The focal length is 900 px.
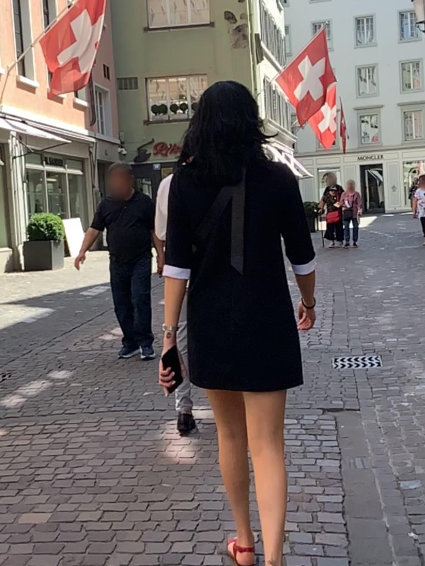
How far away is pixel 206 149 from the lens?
283 centimetres

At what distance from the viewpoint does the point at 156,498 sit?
3.99 meters

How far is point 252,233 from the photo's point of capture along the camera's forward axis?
2.89m

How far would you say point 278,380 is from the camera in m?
2.93

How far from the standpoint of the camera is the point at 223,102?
9.25 ft

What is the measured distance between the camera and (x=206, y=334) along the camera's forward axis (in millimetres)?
2902

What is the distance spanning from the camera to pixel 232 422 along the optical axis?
3151mm

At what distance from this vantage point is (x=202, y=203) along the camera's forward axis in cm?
288
